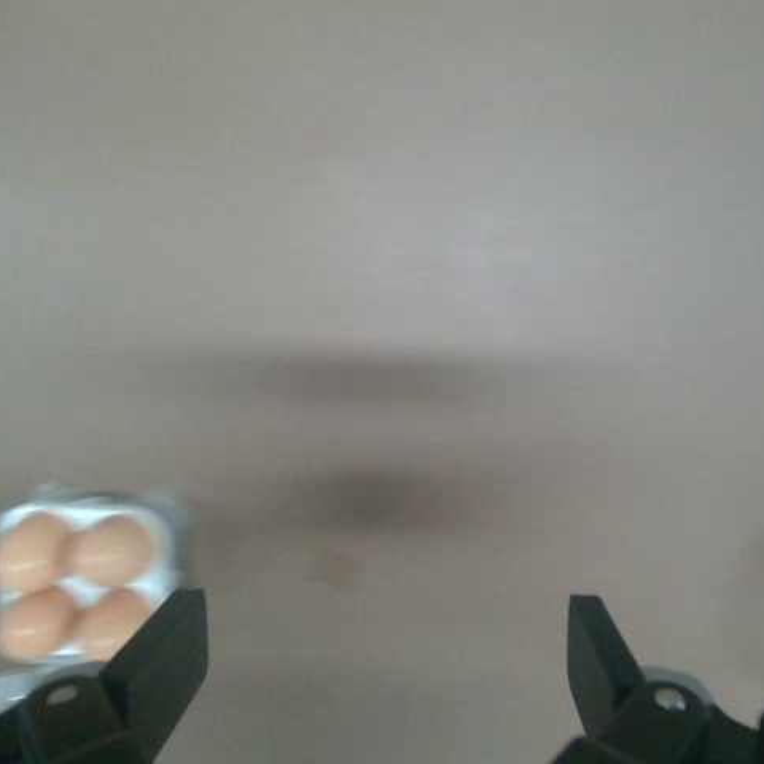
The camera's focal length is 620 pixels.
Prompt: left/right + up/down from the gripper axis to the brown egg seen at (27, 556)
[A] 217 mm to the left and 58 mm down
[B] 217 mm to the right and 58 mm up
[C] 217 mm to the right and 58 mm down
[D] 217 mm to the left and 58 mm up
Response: [A]

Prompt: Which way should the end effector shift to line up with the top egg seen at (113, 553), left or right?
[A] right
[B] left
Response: [B]

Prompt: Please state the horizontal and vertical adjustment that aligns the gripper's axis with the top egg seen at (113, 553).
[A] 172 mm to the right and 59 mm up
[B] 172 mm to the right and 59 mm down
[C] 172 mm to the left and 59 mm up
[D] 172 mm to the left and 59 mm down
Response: [D]

